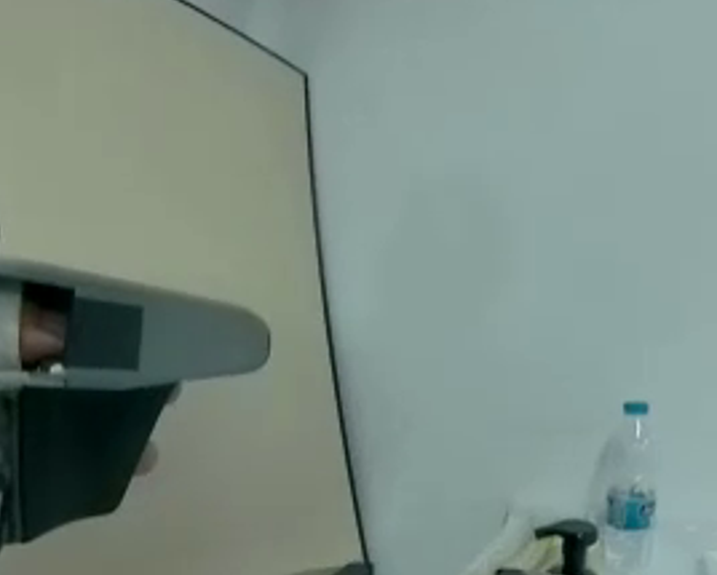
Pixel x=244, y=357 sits 156mm from the camera.
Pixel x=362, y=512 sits 708mm from the camera.
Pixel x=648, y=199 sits 497mm from the camera.
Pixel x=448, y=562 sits 576mm from the camera.
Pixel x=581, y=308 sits 531mm from the camera.
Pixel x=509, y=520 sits 500mm from the camera.
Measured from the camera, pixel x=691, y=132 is 471mm away.
